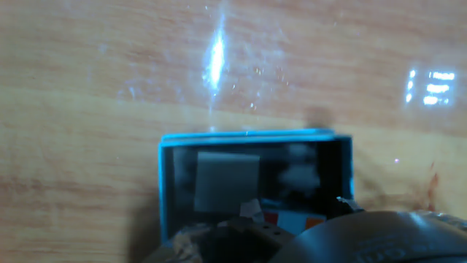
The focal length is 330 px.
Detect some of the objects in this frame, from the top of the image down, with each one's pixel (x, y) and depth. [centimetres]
1. blue open box: [206, 177]; 26.0 cm
2. red block: [272, 218]; 26.0 cm
3. orange block: [311, 222]; 26.0 cm

